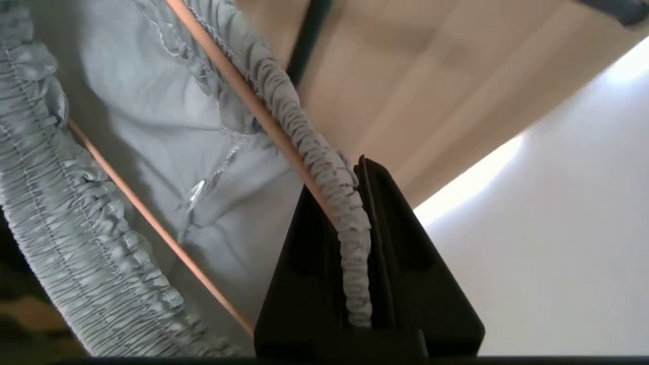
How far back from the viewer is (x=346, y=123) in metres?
0.838

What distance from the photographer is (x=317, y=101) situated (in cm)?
76.0
